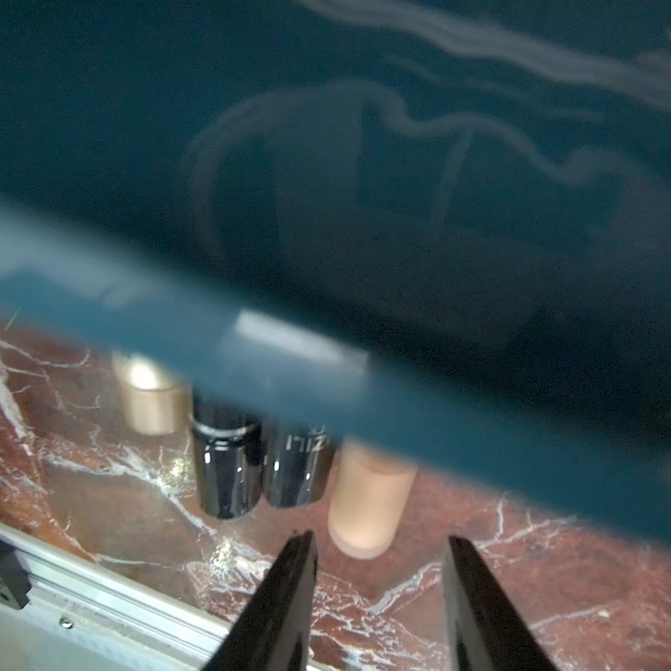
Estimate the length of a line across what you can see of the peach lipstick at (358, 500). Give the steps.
Real size ~ 2.0 cm
Opposite edges: (331, 491), (401, 516)
Size in pixels = sqrt((401 - 331)**2 + (516 - 491)**2) = 74 px
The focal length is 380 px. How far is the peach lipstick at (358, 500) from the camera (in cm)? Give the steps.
Distance = focal length * real size / size in pixels = 380 * 2.0 / 74 = 10.3 cm
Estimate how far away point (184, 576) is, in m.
0.19
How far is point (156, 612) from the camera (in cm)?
22.1
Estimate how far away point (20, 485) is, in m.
0.18
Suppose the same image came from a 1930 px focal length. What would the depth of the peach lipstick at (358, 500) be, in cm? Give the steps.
Distance = focal length * real size / size in pixels = 1930 * 2.0 / 74 = 52.2 cm
